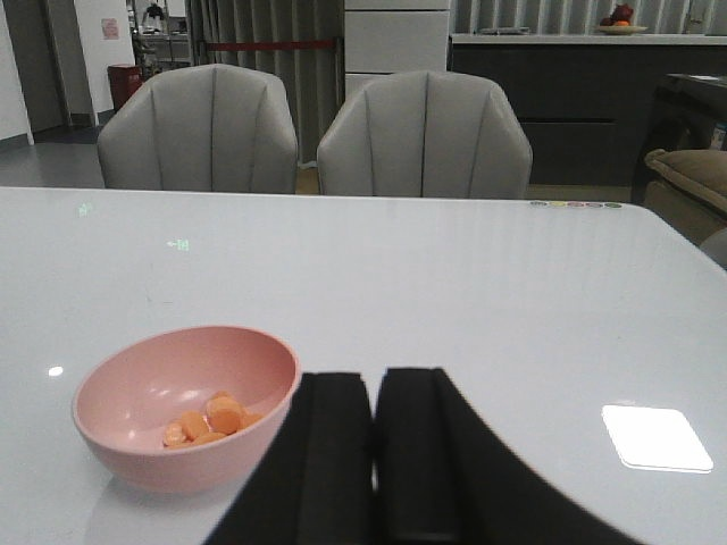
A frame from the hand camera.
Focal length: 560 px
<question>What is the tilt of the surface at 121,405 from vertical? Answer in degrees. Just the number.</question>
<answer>22</answer>
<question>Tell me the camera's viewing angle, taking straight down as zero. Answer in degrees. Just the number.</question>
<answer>66</answer>
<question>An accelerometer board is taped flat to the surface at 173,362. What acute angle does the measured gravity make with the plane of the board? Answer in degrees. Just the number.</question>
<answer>22</answer>
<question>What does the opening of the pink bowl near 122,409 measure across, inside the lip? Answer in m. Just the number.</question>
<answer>0.13</answer>
